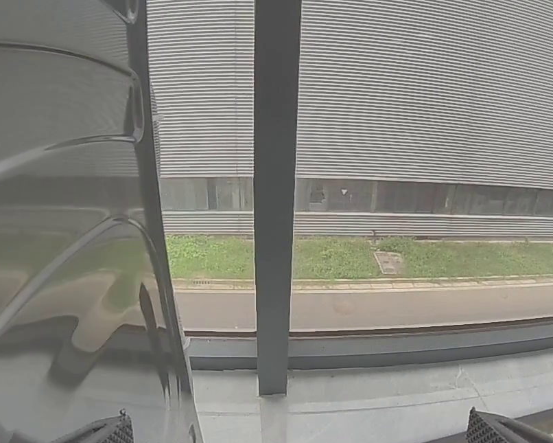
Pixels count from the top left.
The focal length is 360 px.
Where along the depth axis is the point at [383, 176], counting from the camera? 73.7 cm
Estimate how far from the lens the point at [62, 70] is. 15.0 cm
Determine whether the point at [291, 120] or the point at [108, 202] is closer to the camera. the point at [108, 202]
